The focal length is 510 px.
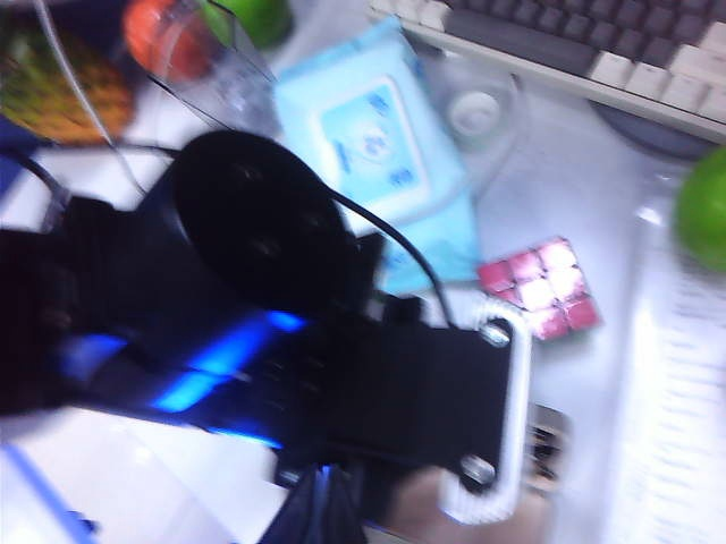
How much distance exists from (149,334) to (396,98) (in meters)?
0.310

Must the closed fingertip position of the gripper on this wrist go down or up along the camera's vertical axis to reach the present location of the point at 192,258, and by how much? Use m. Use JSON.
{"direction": "up", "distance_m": 0.040}

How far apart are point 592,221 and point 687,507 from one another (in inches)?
7.37

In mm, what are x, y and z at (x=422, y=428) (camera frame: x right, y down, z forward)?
(18, 55, 178)

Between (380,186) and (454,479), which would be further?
(380,186)

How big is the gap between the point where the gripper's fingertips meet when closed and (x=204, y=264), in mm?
53

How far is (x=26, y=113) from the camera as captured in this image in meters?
0.447

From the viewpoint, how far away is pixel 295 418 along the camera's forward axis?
0.656 ft

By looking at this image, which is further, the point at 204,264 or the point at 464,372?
the point at 464,372

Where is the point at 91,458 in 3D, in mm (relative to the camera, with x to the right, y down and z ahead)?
(-238, 161, 444)

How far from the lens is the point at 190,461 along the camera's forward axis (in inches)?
16.37

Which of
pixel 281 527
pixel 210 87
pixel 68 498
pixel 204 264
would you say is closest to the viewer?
pixel 281 527

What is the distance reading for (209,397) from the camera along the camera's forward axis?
0.182 m

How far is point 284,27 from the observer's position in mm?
483

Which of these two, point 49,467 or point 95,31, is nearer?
point 49,467

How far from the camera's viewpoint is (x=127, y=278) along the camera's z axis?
0.124 meters

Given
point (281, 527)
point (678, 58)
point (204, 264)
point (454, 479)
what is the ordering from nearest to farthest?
point (281, 527) → point (204, 264) → point (454, 479) → point (678, 58)

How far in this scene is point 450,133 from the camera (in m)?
0.397

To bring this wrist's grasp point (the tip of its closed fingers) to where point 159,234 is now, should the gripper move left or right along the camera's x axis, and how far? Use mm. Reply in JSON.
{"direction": "left", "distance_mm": 39}

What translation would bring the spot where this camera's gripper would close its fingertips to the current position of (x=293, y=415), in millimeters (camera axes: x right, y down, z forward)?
(-21, 19, 104)

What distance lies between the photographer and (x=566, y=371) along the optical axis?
34.7 cm

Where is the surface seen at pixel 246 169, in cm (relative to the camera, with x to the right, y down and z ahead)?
(-3.4, -2.8, 14.3)

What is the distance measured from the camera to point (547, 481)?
308mm

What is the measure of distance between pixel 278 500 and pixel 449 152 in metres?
0.287

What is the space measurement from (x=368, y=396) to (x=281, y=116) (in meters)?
0.297

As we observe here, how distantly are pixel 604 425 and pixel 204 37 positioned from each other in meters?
0.442

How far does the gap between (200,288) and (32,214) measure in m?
0.518
